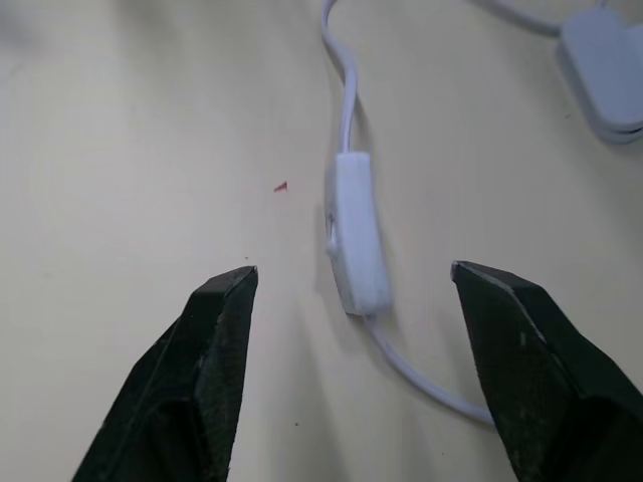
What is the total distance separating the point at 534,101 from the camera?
0.220 m

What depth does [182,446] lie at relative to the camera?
0.062 metres

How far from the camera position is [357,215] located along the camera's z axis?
15.2cm

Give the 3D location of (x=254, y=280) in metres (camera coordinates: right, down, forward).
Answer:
(-0.016, 0.010, 0.104)

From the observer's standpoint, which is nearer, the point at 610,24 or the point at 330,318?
the point at 330,318

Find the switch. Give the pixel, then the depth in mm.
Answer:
(358, 246), 150 mm

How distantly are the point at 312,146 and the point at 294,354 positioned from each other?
0.102 meters

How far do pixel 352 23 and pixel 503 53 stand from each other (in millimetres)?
92

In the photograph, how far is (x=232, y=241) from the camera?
0.179m

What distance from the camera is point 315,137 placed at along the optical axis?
0.202m

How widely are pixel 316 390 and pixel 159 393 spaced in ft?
0.346

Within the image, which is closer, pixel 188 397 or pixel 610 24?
pixel 188 397

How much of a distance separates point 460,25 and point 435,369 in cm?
20.4

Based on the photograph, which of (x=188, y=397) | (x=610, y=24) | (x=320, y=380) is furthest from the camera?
(x=610, y=24)

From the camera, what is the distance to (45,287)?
6.59 inches

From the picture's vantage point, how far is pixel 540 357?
0.216ft

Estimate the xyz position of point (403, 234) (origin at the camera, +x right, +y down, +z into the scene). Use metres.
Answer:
(0.040, -0.003, 0.183)

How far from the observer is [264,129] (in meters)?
0.204
